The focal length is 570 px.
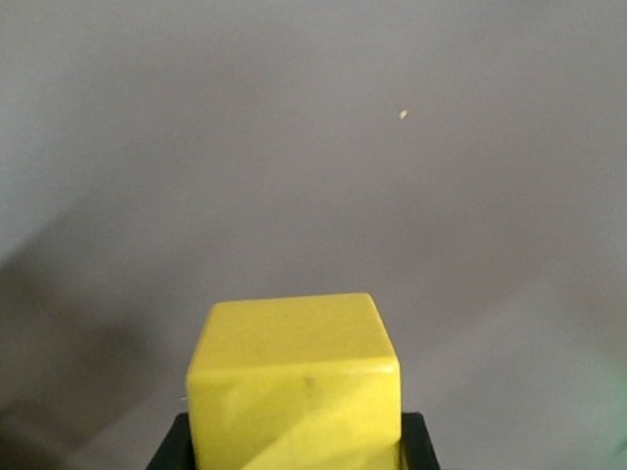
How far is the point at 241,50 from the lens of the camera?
0.399 meters

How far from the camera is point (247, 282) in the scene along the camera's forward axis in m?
0.478

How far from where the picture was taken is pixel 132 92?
40.0cm

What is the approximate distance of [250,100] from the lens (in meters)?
0.414

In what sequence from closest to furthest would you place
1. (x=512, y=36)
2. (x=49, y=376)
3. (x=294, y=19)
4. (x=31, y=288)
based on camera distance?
(x=294, y=19), (x=512, y=36), (x=31, y=288), (x=49, y=376)

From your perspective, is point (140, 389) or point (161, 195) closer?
point (161, 195)

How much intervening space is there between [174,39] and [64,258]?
188 mm

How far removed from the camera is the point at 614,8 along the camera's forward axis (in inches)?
16.61

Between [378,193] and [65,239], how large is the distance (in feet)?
0.799

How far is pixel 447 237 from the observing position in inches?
19.19

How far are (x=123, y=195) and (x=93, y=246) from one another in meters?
0.049

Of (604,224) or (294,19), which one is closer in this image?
(294,19)

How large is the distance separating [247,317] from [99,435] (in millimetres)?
431

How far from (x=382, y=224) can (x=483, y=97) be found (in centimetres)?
12.8

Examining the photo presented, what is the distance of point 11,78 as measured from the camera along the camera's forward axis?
0.386 m

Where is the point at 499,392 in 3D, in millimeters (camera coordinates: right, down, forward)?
(190, 161, 574)

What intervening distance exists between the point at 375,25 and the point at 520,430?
0.448 meters

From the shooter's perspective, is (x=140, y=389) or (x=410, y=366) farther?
(x=410, y=366)

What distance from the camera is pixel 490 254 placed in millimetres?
501

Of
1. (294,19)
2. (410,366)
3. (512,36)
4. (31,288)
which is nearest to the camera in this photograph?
(294,19)

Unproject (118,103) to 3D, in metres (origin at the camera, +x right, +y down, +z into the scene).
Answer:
(-0.135, -0.092, 0.402)

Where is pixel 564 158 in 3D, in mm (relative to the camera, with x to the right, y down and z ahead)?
(212, -65, 471)

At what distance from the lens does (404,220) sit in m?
0.474
